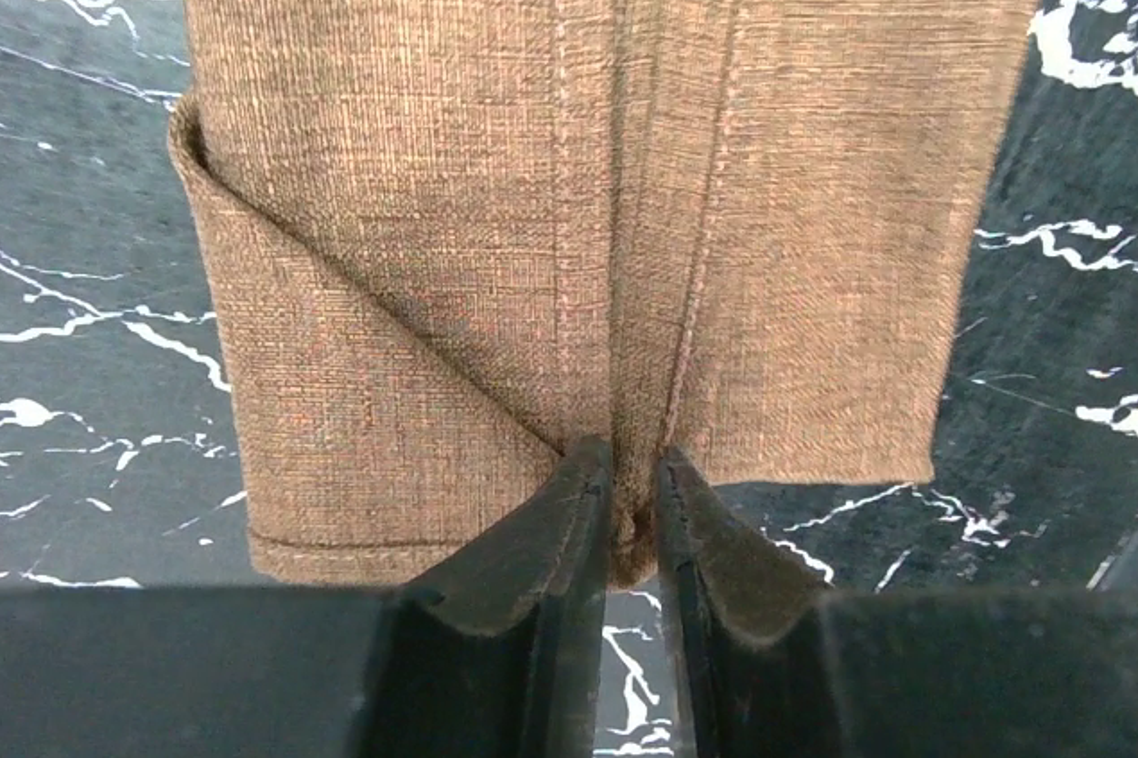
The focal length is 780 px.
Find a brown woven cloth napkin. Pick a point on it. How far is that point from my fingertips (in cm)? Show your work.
Where the fingertips would meet: at (629, 452), depth ≈ 14.9 cm
Brown woven cloth napkin: at (585, 155), depth ≈ 13.9 cm
Ahead = object depth - fingertip depth = 13.9 - 14.9 = -1.0 cm
Right of the fingertips ≈ -0.8 cm
Down from the fingertips ≈ -5.4 cm
Total distance = sqrt(ahead^2 + right^2 + down^2) = sqrt((-1.0)^2 + (-0.8)^2 + (-5.4)^2) = 5.5 cm
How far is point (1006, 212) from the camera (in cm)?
17.9
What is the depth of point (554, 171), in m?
0.14
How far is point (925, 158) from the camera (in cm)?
15.5
